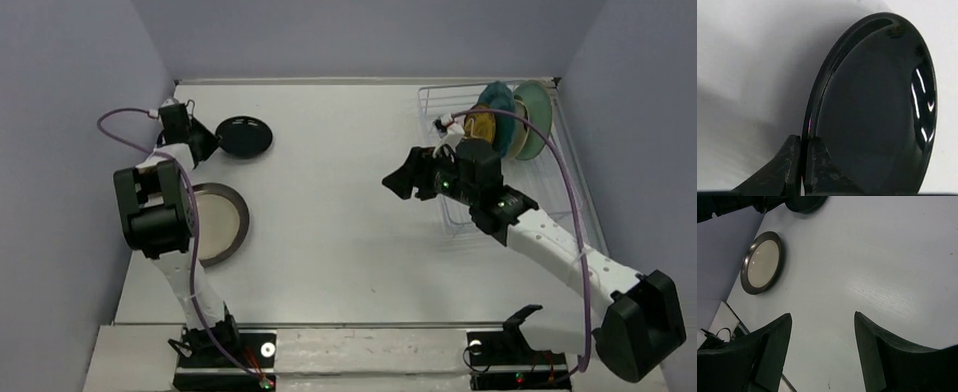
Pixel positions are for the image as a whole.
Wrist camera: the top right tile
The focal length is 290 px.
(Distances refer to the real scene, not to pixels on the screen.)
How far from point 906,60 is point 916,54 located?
0.41 inches

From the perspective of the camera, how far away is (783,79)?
173 mm

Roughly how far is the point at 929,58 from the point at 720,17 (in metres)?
0.151

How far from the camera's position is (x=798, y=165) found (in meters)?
0.103

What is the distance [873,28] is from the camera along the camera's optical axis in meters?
0.184

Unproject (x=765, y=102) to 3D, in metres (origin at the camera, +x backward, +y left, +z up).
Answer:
(-0.168, 0.036, -0.003)

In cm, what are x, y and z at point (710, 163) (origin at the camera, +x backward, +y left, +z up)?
(-15.4, 6.4, -3.5)

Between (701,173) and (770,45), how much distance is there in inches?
3.14

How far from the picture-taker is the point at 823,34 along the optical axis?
0.606 ft

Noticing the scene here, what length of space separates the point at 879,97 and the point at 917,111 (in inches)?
1.69

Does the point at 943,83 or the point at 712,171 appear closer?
the point at 712,171

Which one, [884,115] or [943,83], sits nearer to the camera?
[884,115]

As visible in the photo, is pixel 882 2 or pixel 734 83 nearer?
pixel 734 83

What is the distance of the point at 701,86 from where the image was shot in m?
0.147

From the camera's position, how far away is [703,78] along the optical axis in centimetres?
14.7

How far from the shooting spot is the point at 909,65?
0.212 meters

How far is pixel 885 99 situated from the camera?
201mm
